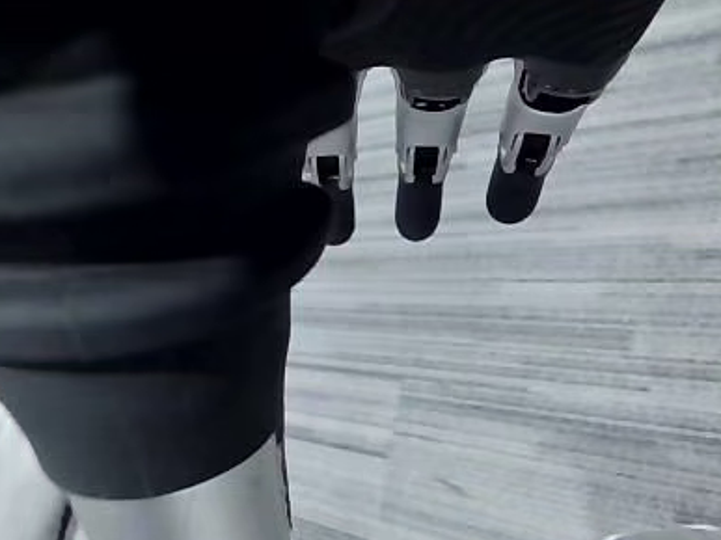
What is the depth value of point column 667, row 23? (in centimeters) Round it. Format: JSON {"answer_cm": 71}
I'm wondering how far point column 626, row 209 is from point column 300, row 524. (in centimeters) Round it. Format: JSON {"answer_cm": 55}
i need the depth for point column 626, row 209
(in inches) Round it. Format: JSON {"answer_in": 25}
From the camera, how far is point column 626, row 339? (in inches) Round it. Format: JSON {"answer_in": 23}
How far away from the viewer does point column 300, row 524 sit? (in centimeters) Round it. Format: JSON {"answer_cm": 70}
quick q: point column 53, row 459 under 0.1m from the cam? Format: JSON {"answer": true}
